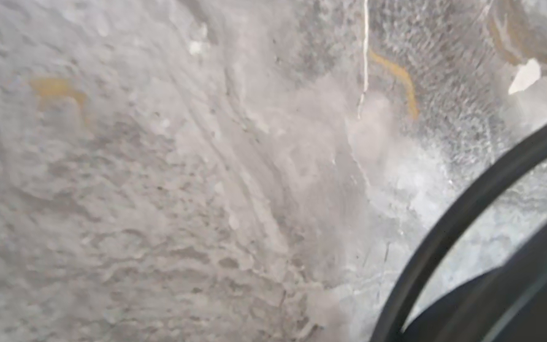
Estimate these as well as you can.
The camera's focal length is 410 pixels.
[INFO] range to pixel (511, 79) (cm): 10.8
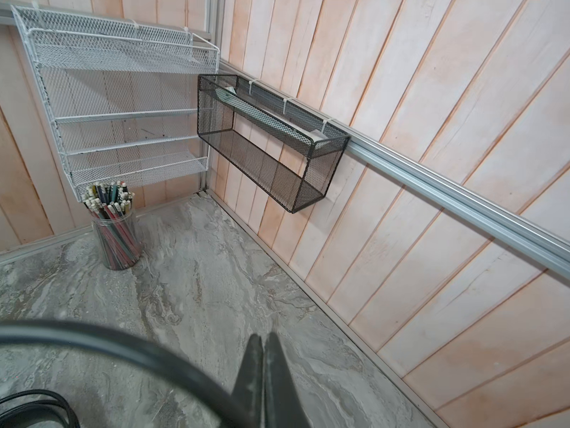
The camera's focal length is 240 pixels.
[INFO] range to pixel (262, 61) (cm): 56.6
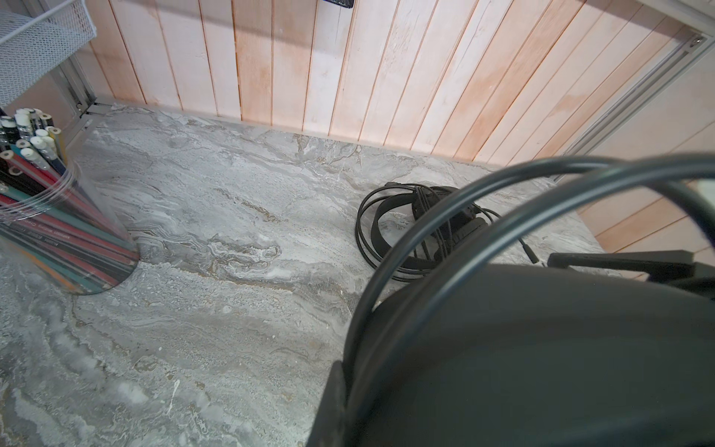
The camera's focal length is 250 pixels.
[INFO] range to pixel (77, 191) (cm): 23.6
